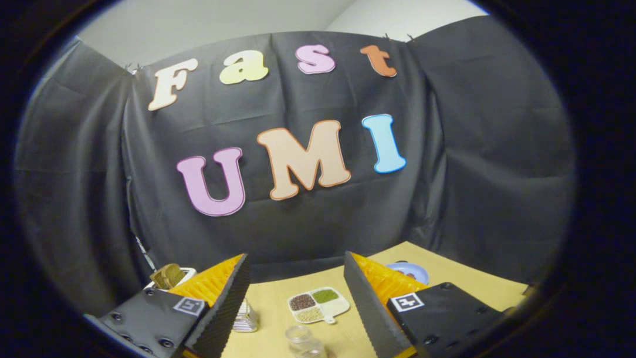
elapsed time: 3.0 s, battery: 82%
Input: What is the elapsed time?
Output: The elapsed time is 3.0 s.
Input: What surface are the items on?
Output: They are on a pale, light-wood-coloured tabletop.
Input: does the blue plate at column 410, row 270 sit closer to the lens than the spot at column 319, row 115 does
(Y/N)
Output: Y
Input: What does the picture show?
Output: A fisheye view shows two black and orange gripper fingers over a table with a divided dish, a clear container and other items, in front of a black curtain with colourful letters spelling "Fast UMI".
